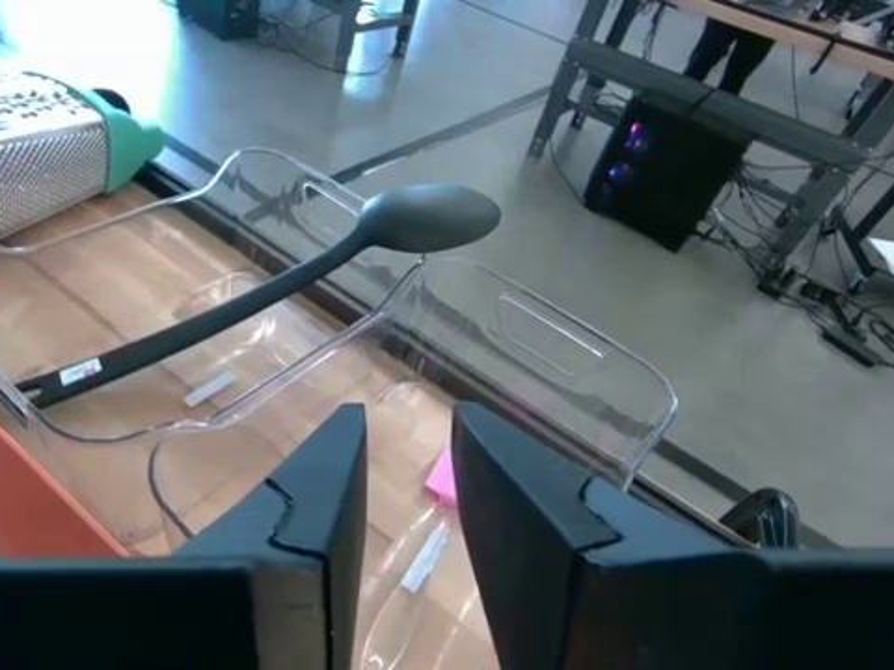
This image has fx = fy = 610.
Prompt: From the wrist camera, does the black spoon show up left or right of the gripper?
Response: Right

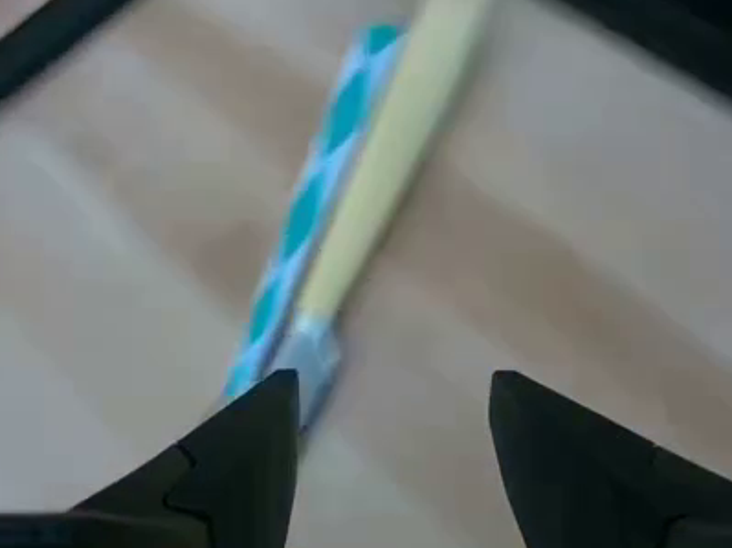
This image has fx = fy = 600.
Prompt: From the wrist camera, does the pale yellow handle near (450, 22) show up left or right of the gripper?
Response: Right

